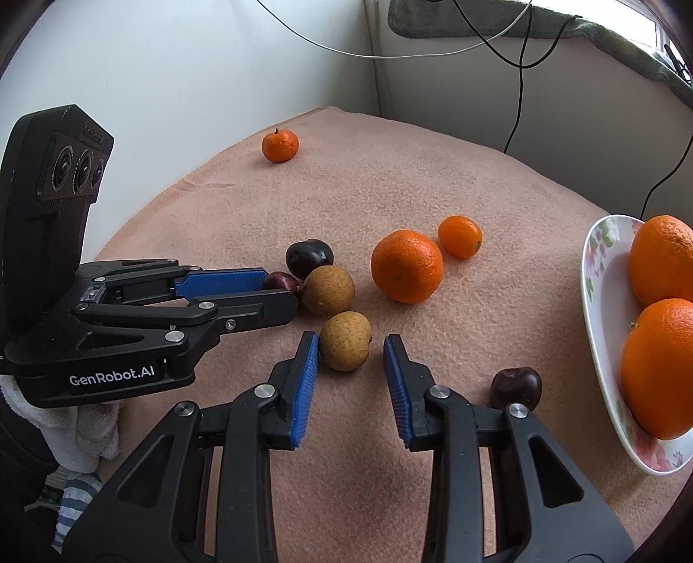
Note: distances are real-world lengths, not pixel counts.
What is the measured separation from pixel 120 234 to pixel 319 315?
11.19 inches

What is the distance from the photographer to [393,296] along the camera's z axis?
132 mm

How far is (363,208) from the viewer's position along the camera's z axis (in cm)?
19.5

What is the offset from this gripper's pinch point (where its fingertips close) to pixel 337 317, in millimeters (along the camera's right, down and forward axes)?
(-6, -16, -7)

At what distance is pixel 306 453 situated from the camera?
0.098m

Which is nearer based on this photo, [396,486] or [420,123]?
[396,486]

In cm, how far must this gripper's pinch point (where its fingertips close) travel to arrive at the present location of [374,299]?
3.1

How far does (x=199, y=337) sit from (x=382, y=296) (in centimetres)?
9.7

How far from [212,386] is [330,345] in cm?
7.4

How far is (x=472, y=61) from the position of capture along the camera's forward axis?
260mm

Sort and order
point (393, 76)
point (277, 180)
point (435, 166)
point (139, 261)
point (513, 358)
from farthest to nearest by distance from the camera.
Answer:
point (393, 76)
point (277, 180)
point (435, 166)
point (139, 261)
point (513, 358)

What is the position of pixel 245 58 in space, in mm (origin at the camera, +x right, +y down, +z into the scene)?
(-131, -274, 239)

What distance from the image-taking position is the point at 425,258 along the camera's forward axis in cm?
12.0

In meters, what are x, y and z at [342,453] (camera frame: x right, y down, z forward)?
(-0.002, 0.078, 0.097)

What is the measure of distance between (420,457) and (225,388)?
0.102 meters

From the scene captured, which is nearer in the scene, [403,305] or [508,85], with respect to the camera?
[403,305]

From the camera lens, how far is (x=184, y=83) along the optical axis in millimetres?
206

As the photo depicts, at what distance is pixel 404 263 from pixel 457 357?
5.3cm

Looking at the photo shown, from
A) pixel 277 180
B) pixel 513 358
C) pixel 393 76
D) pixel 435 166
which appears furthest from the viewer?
pixel 393 76

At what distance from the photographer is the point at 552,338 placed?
0.110 m

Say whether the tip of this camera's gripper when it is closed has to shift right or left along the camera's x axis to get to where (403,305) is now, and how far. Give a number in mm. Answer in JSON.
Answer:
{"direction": "right", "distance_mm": 29}

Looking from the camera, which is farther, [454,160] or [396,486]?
[454,160]

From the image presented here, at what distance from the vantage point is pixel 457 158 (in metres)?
0.219

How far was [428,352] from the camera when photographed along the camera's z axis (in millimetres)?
122

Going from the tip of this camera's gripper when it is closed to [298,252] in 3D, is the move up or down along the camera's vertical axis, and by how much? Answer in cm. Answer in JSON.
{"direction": "up", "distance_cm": 4.9}

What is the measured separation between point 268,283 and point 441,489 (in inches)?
5.02

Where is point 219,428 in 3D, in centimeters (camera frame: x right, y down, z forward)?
(-3.8, 4.6, 6.2)
